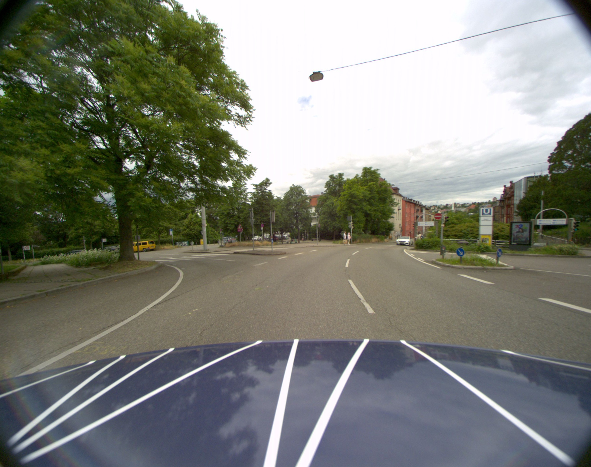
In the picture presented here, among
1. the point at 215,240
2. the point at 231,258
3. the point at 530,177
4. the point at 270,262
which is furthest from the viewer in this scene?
the point at 530,177

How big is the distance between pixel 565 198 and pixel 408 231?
1438 inches

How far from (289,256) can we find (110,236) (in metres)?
49.8

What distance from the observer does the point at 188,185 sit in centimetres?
1114

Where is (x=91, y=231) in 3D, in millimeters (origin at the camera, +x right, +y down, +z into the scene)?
(-39004, -799, 39417)

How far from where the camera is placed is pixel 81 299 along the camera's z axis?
5488 mm

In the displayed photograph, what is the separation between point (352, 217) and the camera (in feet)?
104

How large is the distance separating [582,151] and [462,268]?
156 ft

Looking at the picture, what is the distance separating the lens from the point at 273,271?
9337mm

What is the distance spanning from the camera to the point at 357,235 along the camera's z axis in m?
29.3

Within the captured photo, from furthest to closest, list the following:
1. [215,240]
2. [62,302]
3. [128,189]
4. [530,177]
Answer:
1. [530,177]
2. [215,240]
3. [128,189]
4. [62,302]

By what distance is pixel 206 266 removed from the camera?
35.9 feet

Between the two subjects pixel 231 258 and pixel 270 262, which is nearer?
pixel 270 262

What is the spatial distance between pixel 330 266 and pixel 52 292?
9.79 meters

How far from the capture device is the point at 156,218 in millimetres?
9121

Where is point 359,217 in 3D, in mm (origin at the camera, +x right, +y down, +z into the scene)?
(9045, -2623, 29867)

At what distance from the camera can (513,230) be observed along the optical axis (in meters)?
17.3

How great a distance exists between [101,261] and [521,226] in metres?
32.5

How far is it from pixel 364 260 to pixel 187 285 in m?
9.58

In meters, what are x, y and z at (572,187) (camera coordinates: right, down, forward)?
(39.13, -6.81, 29.47)

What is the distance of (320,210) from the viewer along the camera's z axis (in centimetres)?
5177

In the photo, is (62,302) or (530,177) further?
(530,177)
